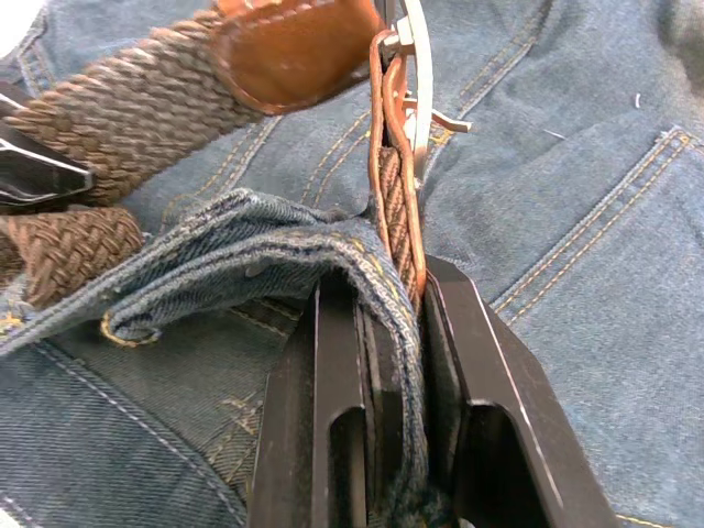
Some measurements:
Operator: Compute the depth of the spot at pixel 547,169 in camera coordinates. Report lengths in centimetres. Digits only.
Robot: 18.6
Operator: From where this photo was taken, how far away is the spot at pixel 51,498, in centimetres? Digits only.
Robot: 10.1
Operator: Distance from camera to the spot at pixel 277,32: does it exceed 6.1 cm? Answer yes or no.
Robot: yes
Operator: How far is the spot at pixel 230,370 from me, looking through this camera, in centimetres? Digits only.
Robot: 11.3
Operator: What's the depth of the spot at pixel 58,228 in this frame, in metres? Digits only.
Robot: 0.108
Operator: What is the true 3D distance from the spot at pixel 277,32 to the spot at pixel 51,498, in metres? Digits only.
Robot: 0.122
